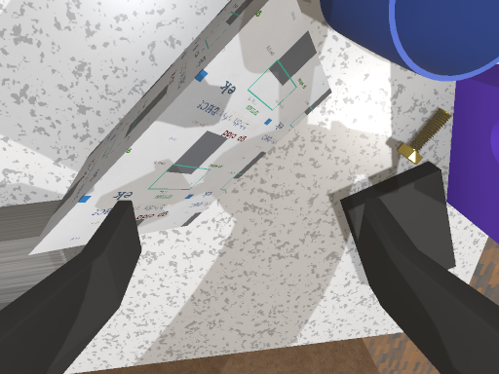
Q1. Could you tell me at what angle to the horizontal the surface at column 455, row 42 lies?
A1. 86°.

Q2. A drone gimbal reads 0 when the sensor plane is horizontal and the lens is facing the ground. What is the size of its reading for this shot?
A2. 30°.

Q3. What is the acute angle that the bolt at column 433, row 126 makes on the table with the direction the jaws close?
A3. 55°.

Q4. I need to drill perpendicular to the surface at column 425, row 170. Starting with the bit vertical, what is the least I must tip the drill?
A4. 89°.

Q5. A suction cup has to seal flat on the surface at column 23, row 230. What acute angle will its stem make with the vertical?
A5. 90°.

